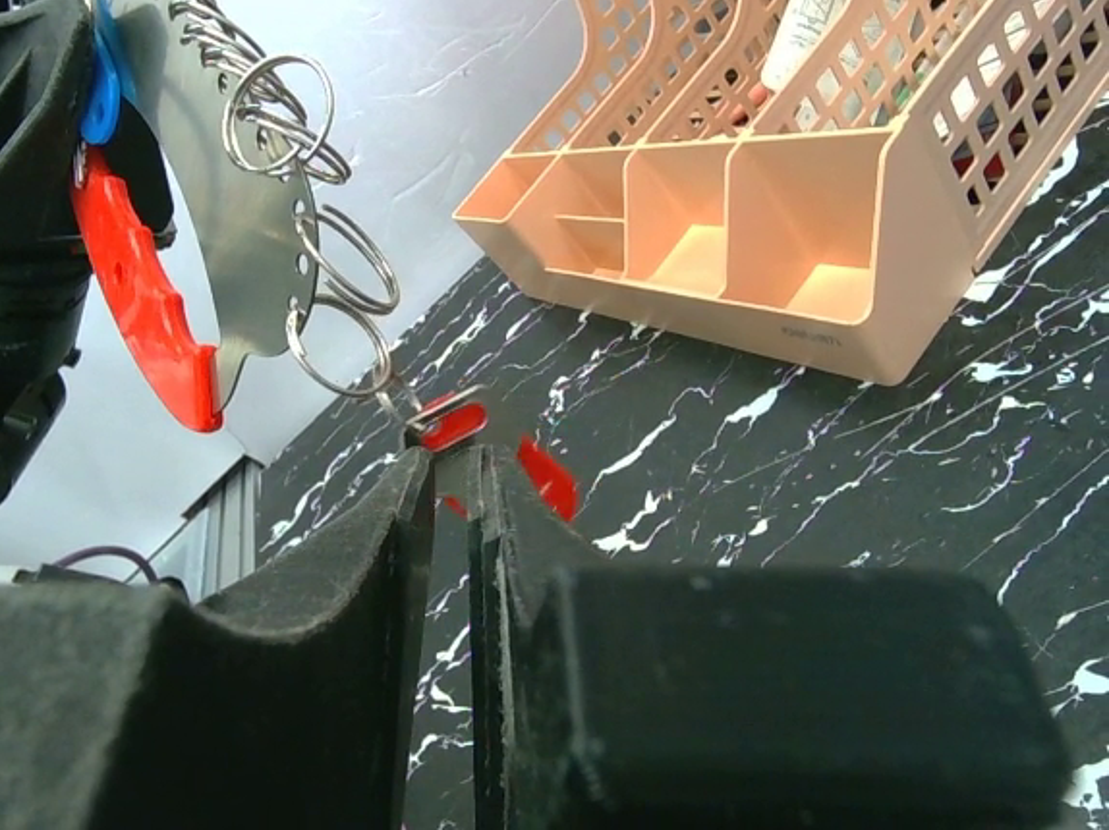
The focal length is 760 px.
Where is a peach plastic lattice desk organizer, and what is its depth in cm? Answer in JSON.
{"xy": [810, 226], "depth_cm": 37.8}
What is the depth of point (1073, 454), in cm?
26.1
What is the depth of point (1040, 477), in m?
0.263
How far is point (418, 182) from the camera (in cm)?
69.1
